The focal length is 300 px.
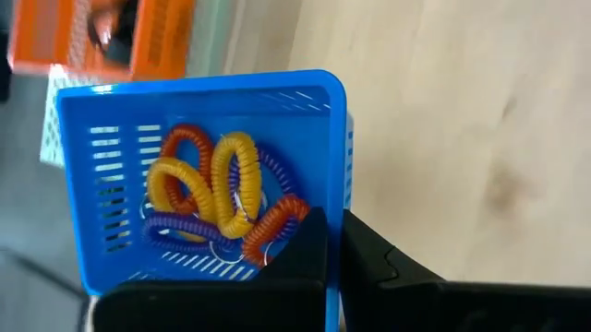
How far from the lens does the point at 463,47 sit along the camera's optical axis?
31.7 centimetres

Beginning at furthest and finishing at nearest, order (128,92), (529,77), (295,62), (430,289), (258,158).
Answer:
(295,62)
(529,77)
(258,158)
(128,92)
(430,289)

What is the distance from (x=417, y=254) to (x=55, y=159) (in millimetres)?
396

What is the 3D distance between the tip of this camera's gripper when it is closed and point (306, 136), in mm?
54

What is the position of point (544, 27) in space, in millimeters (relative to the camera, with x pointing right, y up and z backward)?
(246, 141, -295)

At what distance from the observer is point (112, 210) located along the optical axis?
0.541 feet

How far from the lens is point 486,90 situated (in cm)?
30.8

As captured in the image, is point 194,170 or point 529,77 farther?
point 529,77

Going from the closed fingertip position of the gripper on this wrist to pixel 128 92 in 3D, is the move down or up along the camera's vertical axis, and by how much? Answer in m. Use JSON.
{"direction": "up", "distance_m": 0.049}

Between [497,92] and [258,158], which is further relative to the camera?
[497,92]

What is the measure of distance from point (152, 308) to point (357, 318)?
0.051m

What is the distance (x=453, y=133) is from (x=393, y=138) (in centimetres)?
6.1

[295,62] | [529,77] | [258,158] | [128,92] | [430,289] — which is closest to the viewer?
[430,289]

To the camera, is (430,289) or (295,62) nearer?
(430,289)

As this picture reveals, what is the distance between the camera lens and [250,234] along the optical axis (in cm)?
14.5

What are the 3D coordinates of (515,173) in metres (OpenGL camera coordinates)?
(0.217, -0.005, -0.294)

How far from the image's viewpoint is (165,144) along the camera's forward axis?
6.81 inches

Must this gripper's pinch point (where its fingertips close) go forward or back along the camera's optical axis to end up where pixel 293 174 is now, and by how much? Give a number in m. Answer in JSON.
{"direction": "forward", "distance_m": 0.044}

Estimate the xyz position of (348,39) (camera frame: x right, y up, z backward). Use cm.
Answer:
(6.1, 15.5, -35.8)

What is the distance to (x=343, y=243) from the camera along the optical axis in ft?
0.275

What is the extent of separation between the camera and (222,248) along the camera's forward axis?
15.9 cm

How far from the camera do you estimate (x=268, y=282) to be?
0.037 meters

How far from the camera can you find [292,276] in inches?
2.37

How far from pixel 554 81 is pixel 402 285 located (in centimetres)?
34.6

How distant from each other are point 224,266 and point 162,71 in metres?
0.206

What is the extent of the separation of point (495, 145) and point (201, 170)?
291 millimetres

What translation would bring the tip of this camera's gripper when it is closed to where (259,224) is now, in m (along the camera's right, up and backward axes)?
(-0.029, -0.008, -0.036)
